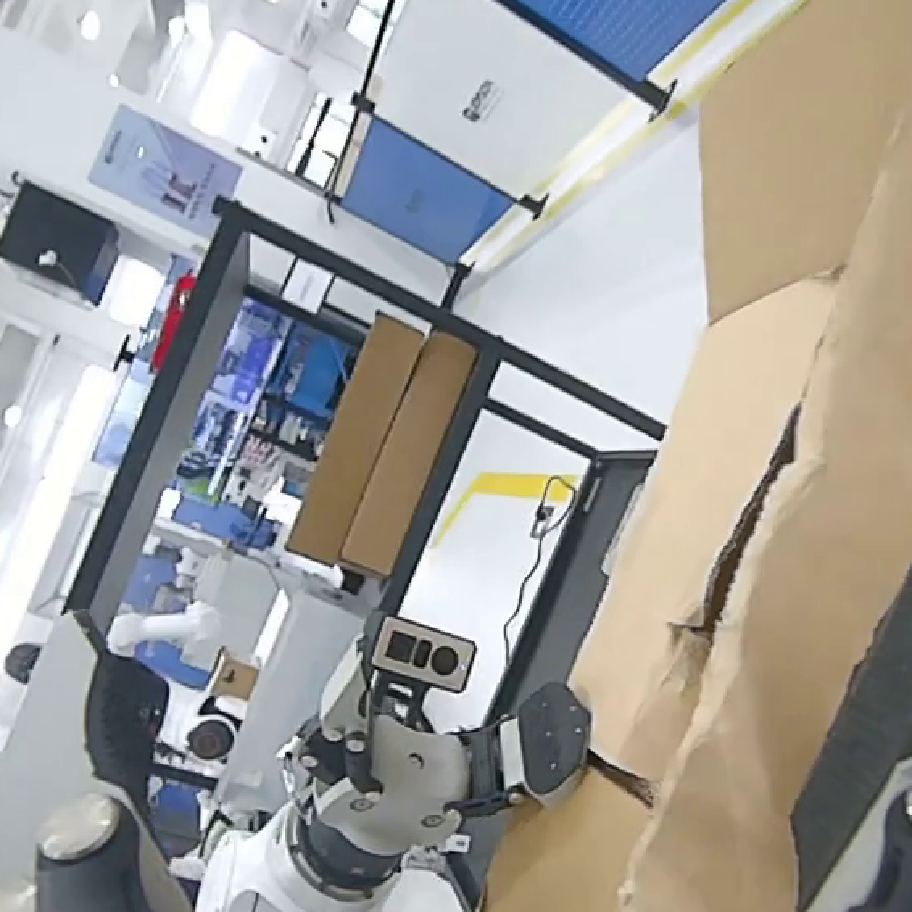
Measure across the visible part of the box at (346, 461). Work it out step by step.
Real size ≈ 29.2 cm
Opposite edges: (309, 558), (401, 322)
Apparent size = √((401 - 309)² + (558 - 322)²) = 253 px
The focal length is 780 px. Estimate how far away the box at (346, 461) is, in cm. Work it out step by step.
Depth = focal length × real size / apparent size = 780 × 29.2 / 253 = 90.0 cm
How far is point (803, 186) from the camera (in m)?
0.34
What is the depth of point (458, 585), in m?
2.61
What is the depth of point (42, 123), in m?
3.15
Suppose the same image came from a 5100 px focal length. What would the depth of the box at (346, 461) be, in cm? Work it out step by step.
Depth = focal length × real size / apparent size = 5100 × 29.2 / 253 = 588.6 cm
